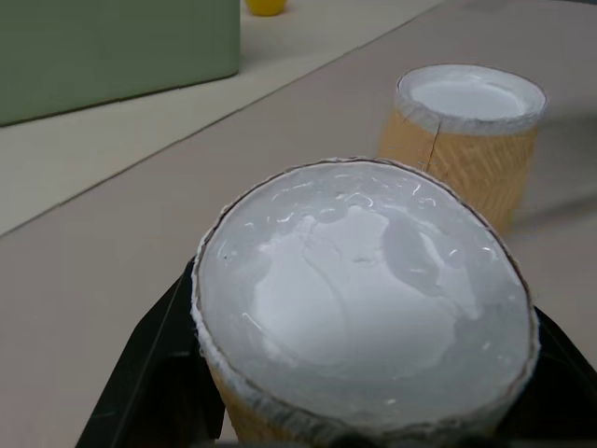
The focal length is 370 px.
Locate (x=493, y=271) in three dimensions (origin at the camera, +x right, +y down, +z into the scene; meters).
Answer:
(0.033, 0.008, 0.062)

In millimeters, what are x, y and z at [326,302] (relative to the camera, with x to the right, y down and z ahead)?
(5, 13, 62)

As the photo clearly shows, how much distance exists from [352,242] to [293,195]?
0.015 meters

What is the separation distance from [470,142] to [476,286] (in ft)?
0.219

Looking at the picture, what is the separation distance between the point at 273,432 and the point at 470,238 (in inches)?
1.80

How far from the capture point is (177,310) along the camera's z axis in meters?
0.064

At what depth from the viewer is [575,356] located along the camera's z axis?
6.1 centimetres

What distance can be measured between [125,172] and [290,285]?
0.679ft

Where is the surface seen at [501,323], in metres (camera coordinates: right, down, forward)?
(0.034, 0.016, 0.061)

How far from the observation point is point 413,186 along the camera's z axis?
71mm

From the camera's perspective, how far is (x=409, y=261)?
0.064 m

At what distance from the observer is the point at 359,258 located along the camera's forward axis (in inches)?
2.57

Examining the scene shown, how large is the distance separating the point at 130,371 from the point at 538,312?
0.070m

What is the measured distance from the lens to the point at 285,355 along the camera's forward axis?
0.190 feet

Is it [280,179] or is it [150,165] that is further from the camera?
[150,165]

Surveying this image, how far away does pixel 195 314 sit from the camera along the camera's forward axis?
2.40 inches

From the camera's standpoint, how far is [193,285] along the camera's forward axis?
6.4cm

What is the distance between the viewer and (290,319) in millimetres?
61

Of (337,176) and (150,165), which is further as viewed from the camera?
(150,165)

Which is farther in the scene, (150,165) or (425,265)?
(150,165)

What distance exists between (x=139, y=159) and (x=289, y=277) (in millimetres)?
215
